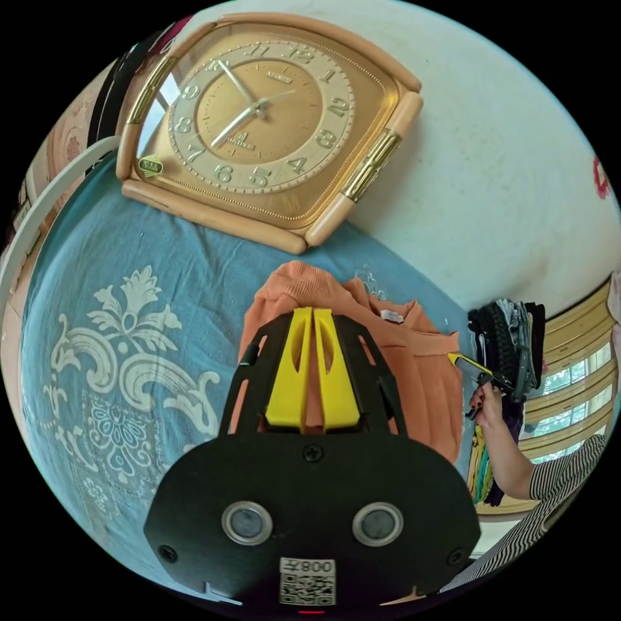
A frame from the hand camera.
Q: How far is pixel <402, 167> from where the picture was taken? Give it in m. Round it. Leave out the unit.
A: 0.39
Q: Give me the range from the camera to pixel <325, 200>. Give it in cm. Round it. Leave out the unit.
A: 35
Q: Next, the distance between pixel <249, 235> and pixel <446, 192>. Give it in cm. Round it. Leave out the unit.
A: 64
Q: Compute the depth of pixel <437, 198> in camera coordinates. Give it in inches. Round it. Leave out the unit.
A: 18
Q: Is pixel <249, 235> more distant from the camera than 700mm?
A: nope
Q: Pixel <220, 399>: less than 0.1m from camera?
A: nope
